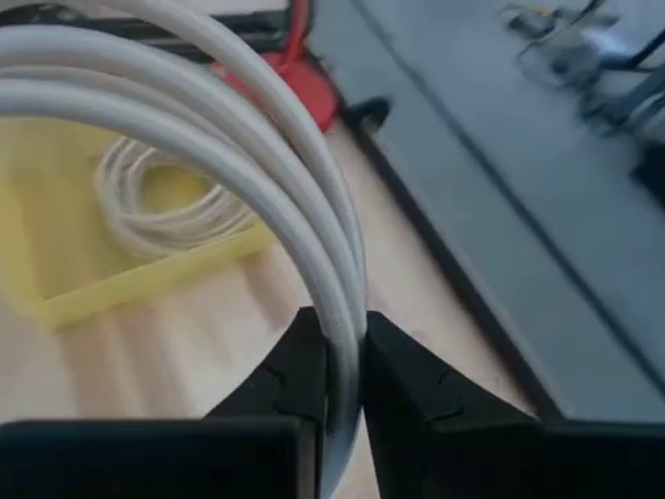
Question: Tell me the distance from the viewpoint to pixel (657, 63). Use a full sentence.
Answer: The distance from the camera to pixel (657, 63) is 3.01 m.

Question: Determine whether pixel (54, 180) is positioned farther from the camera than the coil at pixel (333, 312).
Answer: Yes.

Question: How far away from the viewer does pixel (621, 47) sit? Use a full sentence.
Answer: The distance from the camera to pixel (621, 47) is 3.11 m.

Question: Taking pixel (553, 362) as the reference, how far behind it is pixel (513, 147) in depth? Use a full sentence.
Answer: The extra depth of pixel (513, 147) over pixel (553, 362) is 0.67 m.

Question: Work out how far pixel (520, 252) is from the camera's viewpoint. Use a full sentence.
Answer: The range from the camera to pixel (520, 252) is 1.97 m.

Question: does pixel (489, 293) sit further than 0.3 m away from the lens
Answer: Yes.

